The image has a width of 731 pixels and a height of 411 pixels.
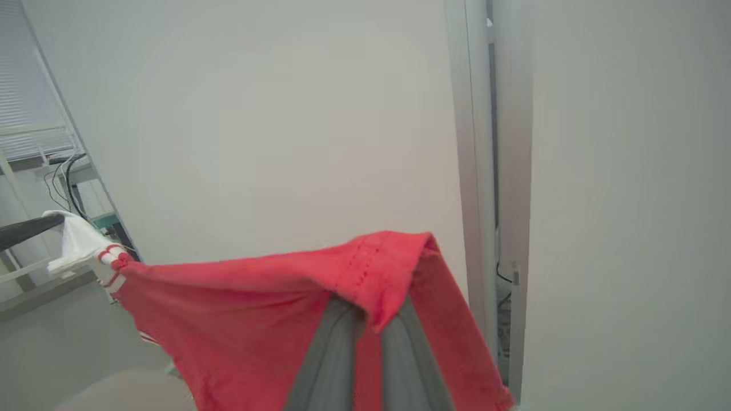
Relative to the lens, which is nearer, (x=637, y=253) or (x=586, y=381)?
(x=637, y=253)

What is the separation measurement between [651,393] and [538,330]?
12.1 centimetres

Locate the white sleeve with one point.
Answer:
(77, 242)

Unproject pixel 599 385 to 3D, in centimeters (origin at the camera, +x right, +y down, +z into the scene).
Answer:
(26.3, 17.7, 30.2)

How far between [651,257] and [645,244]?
1.4cm

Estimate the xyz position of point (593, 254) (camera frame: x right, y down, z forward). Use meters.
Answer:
(0.229, 0.028, 0.277)

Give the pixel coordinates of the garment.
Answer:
(257, 308)

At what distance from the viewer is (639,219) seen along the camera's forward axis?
0.25m

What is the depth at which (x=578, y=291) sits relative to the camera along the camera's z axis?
0.29m

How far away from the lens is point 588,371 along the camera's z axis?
30.6 cm

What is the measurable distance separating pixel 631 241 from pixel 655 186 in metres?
0.05

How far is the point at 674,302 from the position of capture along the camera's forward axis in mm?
248

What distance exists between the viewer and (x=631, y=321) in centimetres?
27.1

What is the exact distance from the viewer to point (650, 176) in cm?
23.6

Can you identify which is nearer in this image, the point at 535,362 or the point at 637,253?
the point at 637,253

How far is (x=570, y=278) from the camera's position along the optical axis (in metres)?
0.29

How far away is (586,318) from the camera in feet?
0.97

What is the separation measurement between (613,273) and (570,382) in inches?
5.73
